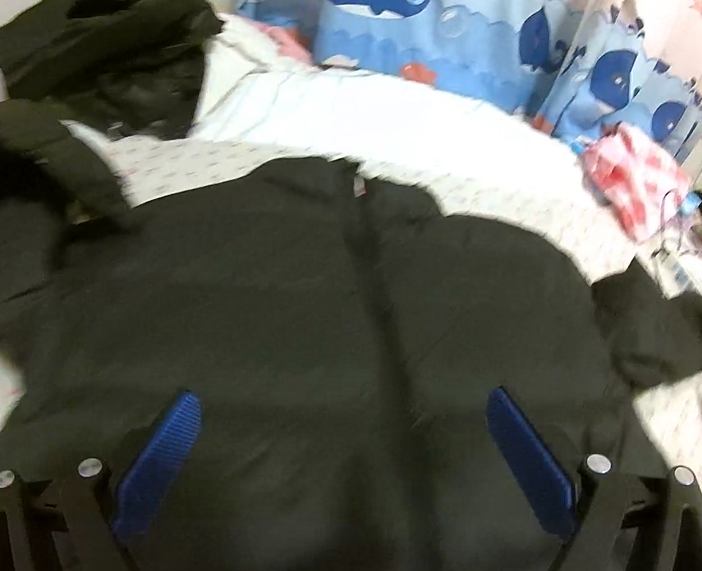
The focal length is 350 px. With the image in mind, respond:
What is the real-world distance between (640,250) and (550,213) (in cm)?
28.2

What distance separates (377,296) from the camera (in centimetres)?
28.6

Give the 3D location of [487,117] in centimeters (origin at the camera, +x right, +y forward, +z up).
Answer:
(31.2, 70.6, 38.4)

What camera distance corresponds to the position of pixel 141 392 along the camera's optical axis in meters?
0.163

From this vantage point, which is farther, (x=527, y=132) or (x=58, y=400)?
(x=527, y=132)

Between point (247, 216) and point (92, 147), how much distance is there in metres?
0.167

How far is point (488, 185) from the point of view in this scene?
563mm

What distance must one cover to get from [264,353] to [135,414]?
89 mm

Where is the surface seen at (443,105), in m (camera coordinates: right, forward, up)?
(0.208, 0.704, 0.402)

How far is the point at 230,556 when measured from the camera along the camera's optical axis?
121 millimetres

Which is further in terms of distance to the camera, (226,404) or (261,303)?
(261,303)

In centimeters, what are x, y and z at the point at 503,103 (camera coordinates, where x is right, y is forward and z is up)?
(44.0, 85.8, 52.4)

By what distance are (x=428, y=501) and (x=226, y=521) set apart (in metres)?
0.105

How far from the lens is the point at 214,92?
53.6 centimetres

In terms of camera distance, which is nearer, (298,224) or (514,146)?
(298,224)

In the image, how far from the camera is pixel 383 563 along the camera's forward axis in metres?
0.134

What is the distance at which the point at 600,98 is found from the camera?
0.696m

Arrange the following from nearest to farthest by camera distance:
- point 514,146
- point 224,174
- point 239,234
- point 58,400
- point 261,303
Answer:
point 58,400 → point 261,303 → point 239,234 → point 224,174 → point 514,146

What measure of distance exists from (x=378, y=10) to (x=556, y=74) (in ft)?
1.841

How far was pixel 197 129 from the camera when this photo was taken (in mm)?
502

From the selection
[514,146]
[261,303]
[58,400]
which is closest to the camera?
[58,400]

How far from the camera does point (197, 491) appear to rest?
13.9cm

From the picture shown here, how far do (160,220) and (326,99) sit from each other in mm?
455
